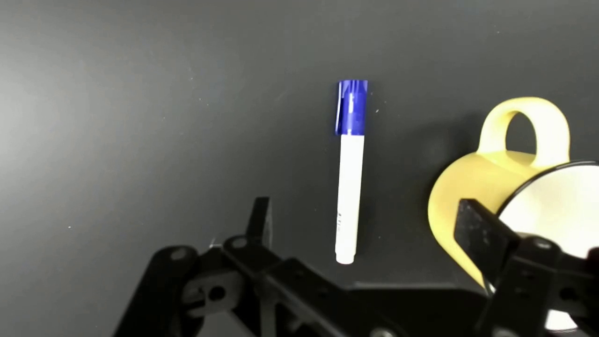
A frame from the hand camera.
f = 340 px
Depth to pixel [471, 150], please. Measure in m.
About 0.257 meters from the camera.
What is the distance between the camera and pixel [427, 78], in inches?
Its depth is about 9.6 inches.
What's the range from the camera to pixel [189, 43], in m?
I'd estimate 0.232 meters.
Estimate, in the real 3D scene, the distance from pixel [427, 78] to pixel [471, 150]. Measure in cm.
The distance is about 6.4 centimeters.
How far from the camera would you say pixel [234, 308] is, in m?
0.116 meters or so.
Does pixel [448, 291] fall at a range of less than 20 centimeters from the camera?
Yes.
